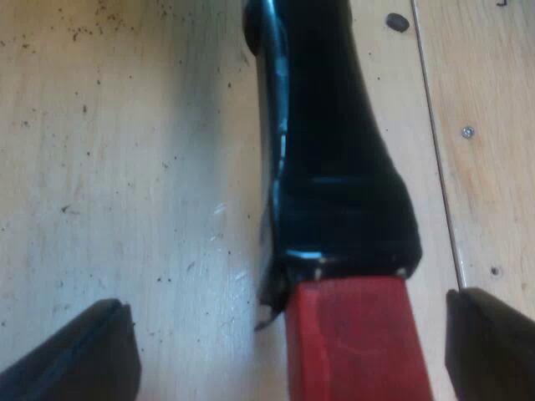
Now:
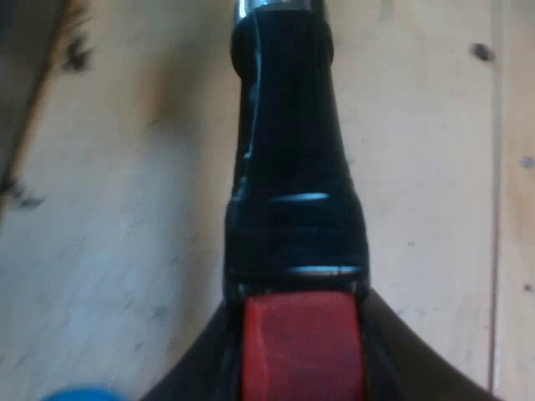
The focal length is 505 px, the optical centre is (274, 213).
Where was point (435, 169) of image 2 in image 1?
hidden
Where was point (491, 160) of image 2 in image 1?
[426, 138]
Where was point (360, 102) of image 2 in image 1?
hidden
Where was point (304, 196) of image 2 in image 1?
moved
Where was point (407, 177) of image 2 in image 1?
hidden
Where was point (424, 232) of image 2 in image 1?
hidden
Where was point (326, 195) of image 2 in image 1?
moved
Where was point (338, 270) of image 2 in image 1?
moved
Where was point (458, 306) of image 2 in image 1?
[425, 309]
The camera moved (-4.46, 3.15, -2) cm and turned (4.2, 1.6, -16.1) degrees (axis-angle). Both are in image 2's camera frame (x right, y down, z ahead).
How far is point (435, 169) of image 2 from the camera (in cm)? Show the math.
Same point in image 1: hidden, so can't triangulate
Estimated depth ≈ 27.5 cm
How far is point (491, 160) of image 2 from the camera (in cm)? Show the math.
Same point in image 1: (426, 138)
Lens distortion: small
With the camera's turn undone = (426, 138) rotated by (-4.2, -1.6, 16.1) degrees = (420, 218)
Disparity in x = 420 − 491 = -71 px
Pixels from centre = 420 − 274 = 146 px
Depth = (focal length × move right − pixels from centre × move ahead) / disparity = (505 × (-4.46) − 146 × (-2)) / (-71) = (-2252.3 − (-292)) / (-71) = -1960.3 / (-71) = 27.6 cm
